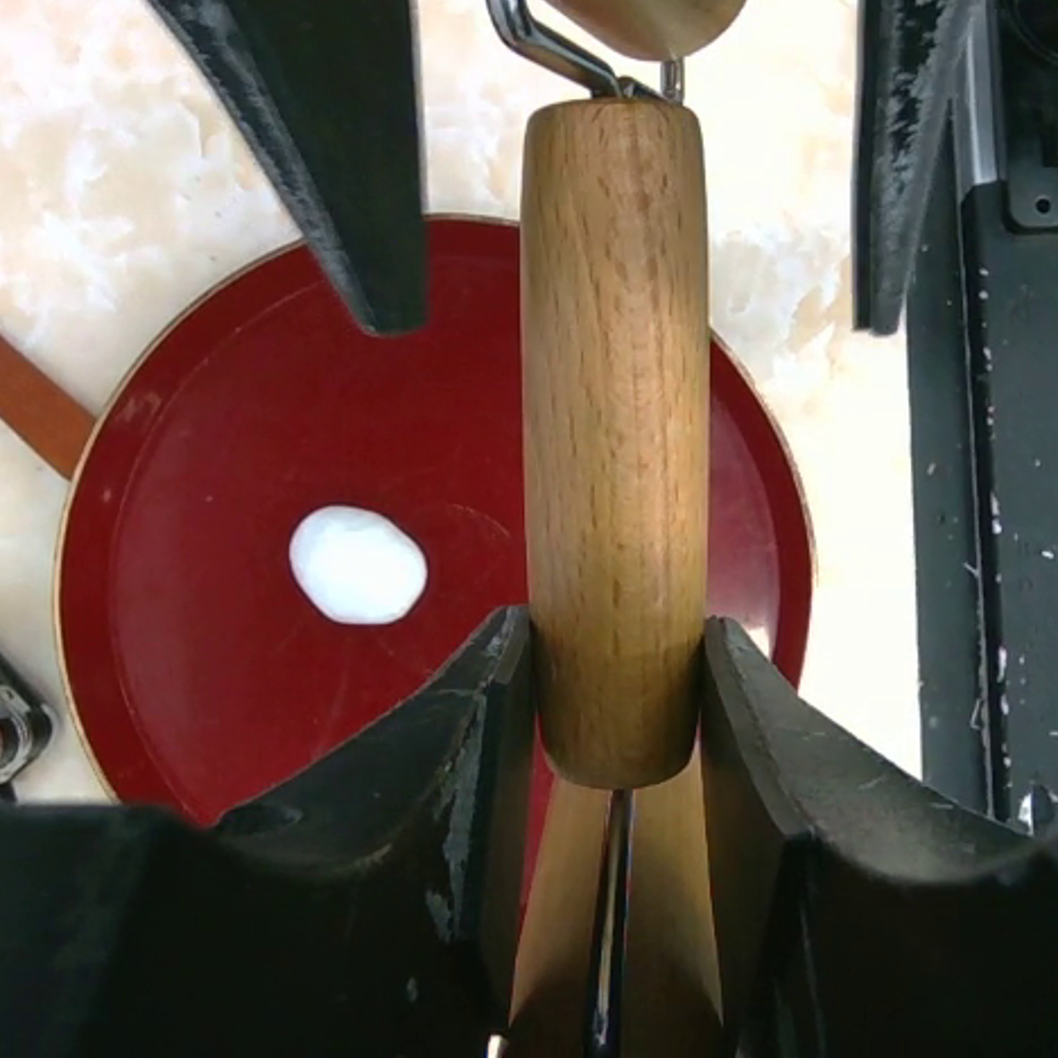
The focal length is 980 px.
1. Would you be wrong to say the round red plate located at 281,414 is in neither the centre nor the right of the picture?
No
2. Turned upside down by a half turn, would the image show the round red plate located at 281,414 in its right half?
Yes
